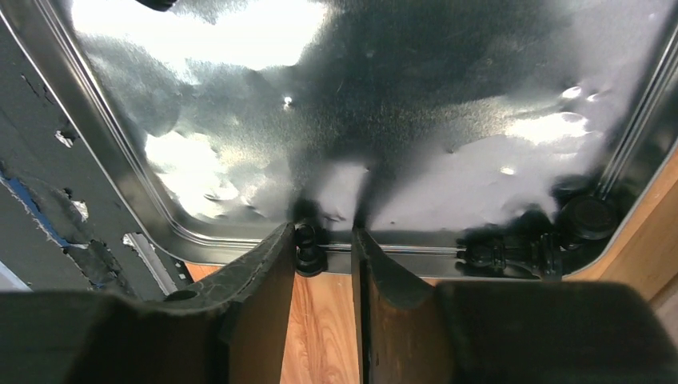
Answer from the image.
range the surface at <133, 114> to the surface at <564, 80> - 14.2cm
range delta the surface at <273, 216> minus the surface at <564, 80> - 5.4cm
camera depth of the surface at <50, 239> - 18.6cm
